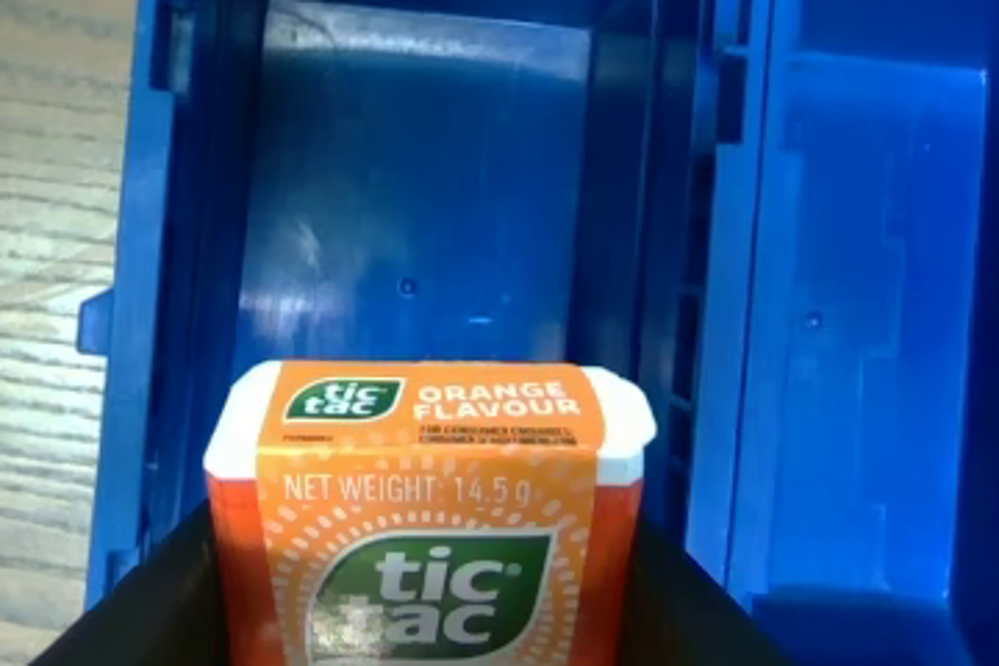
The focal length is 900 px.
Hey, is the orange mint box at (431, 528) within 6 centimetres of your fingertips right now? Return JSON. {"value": true}
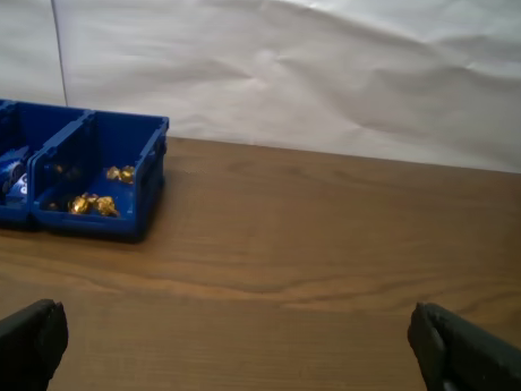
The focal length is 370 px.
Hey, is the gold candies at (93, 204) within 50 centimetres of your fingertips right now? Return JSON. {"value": true}
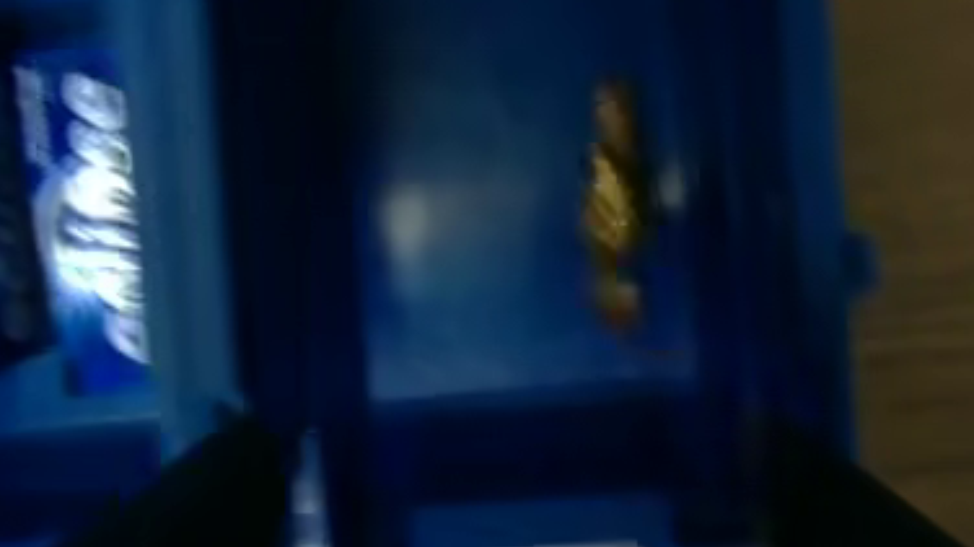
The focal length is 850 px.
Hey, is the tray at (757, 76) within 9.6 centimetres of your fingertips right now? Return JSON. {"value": true}
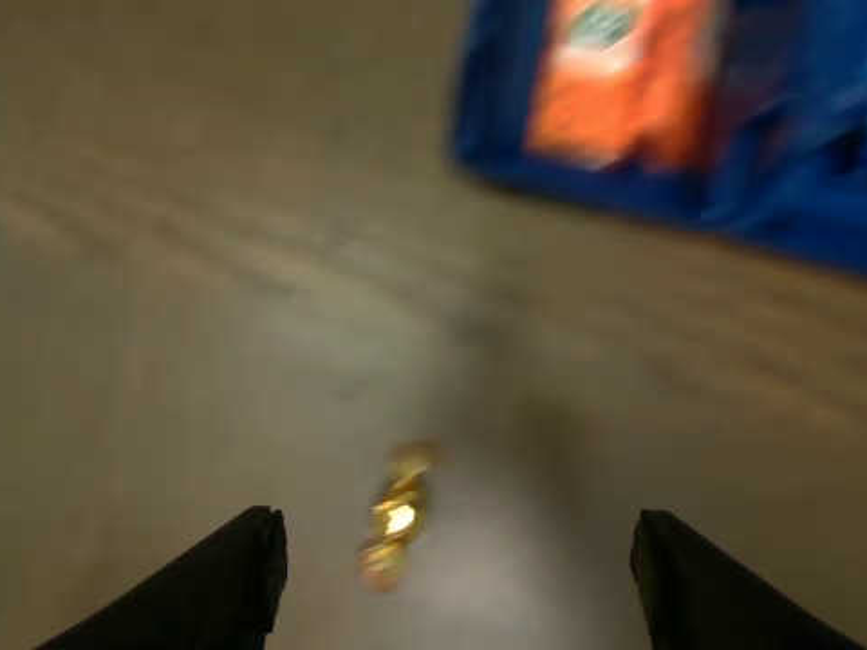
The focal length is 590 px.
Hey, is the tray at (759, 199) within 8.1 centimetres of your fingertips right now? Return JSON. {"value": false}
